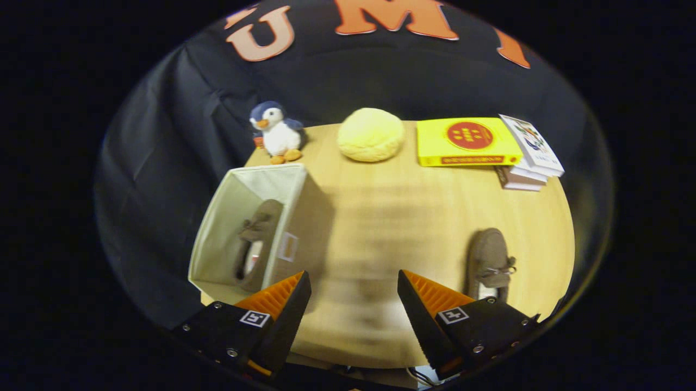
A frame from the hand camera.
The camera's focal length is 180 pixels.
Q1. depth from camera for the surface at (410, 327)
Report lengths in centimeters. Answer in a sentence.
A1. The depth at the surface at (410, 327) is 23.5 centimetres.

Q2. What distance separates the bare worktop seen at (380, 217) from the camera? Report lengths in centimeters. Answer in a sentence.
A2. From where the picture was taken, the bare worktop seen at (380, 217) is about 37.4 centimetres away.

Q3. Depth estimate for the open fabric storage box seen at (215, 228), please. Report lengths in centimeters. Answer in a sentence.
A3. The open fabric storage box seen at (215, 228) sits 26.9 centimetres from the camera.

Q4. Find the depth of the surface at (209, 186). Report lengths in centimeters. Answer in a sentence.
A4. The surface at (209, 186) has a depth from the camera of 69.7 centimetres.

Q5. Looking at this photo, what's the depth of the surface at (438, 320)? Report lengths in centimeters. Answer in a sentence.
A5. The surface at (438, 320) is at a depth of 6.4 centimetres.

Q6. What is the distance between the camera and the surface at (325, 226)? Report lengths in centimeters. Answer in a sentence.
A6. In camera coordinates, the surface at (325, 226) has a depth of 34.6 centimetres.

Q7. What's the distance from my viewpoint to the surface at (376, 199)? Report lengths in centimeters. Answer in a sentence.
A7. The surface at (376, 199) sits 39.9 centimetres from the camera.

